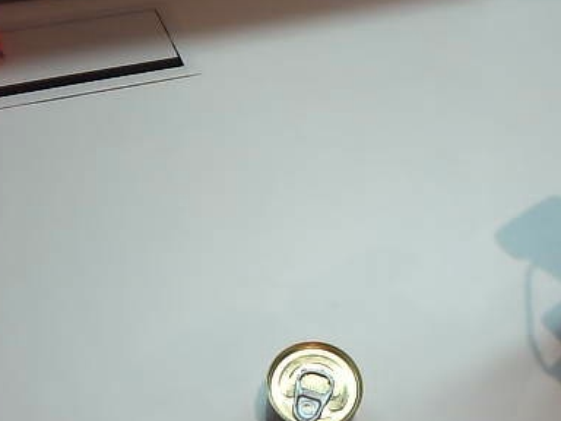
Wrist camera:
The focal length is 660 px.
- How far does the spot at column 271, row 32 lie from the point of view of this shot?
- Around 65.3 cm
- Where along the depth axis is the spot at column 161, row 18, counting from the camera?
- Around 65.8 cm
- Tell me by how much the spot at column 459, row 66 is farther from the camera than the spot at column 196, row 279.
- Around 18.1 cm
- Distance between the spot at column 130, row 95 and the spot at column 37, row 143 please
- Around 9.0 cm
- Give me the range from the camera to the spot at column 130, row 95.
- Around 57.9 cm
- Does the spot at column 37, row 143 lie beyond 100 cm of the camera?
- Nope
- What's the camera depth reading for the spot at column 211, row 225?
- Around 48.6 cm
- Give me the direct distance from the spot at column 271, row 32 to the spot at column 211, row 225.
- Around 25.2 cm
